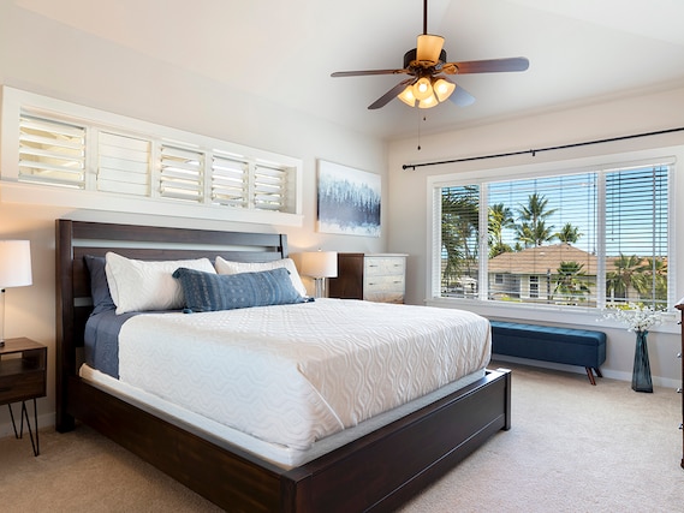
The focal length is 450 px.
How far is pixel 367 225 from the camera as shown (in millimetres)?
5652

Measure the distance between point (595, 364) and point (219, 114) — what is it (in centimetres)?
407

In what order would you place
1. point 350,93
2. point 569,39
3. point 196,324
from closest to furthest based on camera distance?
point 196,324 < point 569,39 < point 350,93

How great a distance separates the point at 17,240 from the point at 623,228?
16.4 feet

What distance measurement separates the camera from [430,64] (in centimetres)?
285

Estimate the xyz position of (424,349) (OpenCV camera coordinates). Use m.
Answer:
(0.42, 0.47, 2.30)

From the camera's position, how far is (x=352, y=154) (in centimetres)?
545

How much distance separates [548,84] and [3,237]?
15.4ft

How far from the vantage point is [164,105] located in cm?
354

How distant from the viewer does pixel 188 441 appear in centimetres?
187

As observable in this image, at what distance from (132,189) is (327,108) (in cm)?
233

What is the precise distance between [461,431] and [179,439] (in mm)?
1457

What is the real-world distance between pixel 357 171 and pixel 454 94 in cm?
240

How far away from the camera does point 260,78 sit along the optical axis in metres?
4.09

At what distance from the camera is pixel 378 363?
1962 millimetres

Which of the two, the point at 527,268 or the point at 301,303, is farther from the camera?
the point at 527,268

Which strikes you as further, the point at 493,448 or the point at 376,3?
the point at 376,3

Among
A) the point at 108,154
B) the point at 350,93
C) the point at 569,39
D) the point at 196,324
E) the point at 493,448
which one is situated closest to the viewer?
the point at 196,324

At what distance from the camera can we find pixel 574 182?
4.72 metres

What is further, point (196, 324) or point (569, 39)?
point (569, 39)

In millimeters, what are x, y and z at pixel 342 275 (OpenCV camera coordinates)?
(-3, 217, 5015)

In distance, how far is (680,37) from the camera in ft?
11.9

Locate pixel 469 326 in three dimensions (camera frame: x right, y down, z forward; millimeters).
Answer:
(781, 429, 2769)
